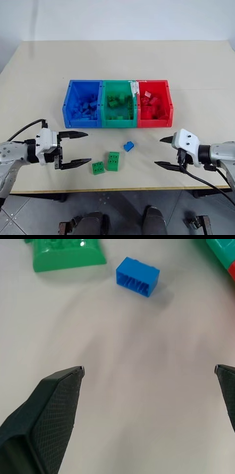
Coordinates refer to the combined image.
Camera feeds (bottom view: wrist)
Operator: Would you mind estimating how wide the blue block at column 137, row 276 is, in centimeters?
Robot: Probably around 2.5 centimeters.
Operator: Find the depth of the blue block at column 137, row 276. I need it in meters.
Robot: It's roughly 0.165 meters from the lens.
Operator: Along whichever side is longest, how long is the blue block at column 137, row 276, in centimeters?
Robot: 3.8 centimeters, roughly.
